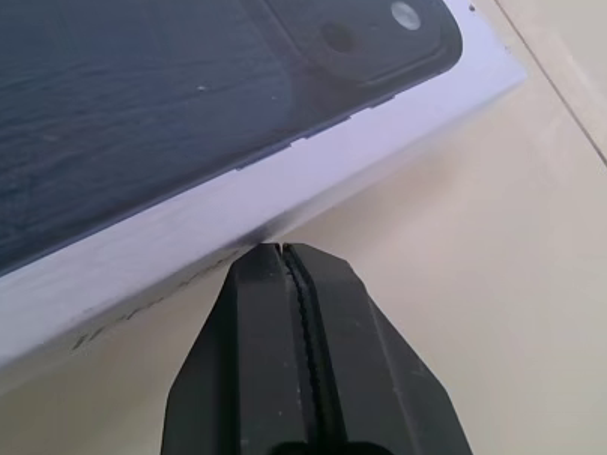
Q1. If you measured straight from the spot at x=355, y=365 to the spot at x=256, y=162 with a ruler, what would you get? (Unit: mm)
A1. 36 millimetres

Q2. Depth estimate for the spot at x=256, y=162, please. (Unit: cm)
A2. 9.0 centimetres

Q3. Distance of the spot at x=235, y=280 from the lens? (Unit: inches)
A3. 3.4 inches

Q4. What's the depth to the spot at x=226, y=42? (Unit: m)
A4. 0.096 metres

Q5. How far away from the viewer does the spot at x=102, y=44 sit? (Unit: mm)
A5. 84 millimetres

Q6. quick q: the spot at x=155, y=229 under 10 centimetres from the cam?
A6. yes

